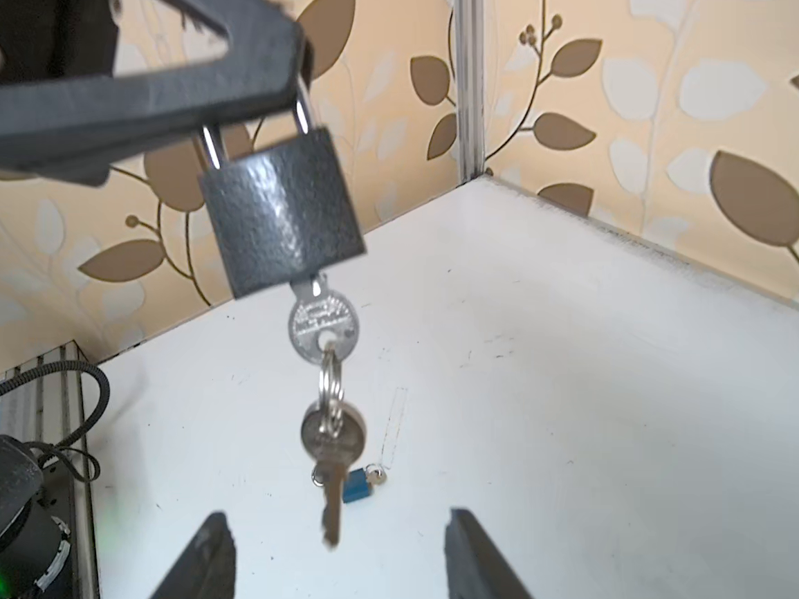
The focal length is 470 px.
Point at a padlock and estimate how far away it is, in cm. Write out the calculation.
Pixel: (275, 197)
Endpoints: (208, 212), (341, 169)
Size in pixels = sqrt((341 - 208)^2 + (212 - 169)^2) = 140 px
True size ≈ 3.1 cm
Depth = focal length * true size / size in pixels = 470 * 3.1 / 140 = 10.4 cm
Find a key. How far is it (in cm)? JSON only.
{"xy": [331, 321], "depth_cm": 11.4}
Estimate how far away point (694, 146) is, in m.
0.547
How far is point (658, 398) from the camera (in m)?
0.438
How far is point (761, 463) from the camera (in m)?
0.377
